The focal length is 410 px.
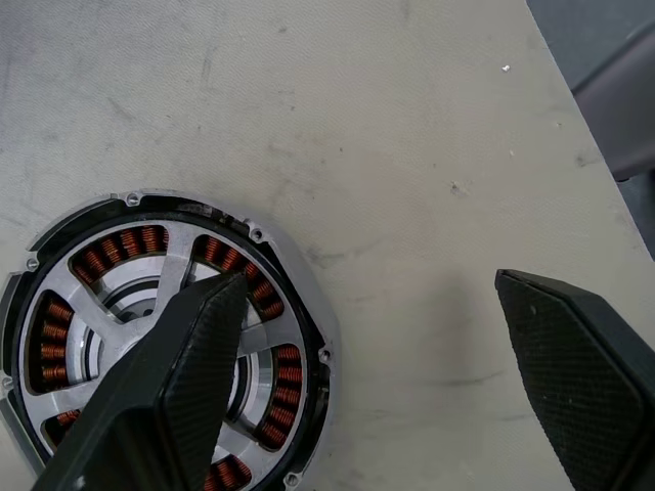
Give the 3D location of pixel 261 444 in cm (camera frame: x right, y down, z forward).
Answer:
(-1.6, 4.9, 10.0)

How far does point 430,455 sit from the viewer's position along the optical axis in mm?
116

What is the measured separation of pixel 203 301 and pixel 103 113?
80 millimetres

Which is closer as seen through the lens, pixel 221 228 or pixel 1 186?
pixel 221 228

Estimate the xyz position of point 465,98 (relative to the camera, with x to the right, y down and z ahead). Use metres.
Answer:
(0.039, -0.042, 0.112)

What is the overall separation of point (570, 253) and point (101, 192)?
13.8 centimetres

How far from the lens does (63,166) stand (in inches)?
4.75

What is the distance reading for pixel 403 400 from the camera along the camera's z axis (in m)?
0.12

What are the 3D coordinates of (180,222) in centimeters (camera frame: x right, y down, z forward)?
(-3.6, -0.6, 9.8)

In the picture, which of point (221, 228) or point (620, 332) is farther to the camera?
point (221, 228)

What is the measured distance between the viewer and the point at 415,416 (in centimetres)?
11.6

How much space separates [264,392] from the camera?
10.1 cm

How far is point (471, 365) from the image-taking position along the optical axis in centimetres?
11.4

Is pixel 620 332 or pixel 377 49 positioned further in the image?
pixel 377 49

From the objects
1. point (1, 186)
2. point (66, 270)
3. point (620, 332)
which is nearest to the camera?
point (620, 332)

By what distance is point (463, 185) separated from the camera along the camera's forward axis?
112mm

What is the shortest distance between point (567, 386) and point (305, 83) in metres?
0.10

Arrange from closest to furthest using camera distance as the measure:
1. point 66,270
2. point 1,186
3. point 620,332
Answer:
point 620,332 → point 66,270 → point 1,186

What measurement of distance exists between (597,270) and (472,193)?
1.62 inches

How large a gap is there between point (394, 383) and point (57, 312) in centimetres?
9.2

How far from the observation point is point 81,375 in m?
0.10

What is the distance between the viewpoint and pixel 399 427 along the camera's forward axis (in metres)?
0.12

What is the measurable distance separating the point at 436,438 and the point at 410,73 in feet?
0.34
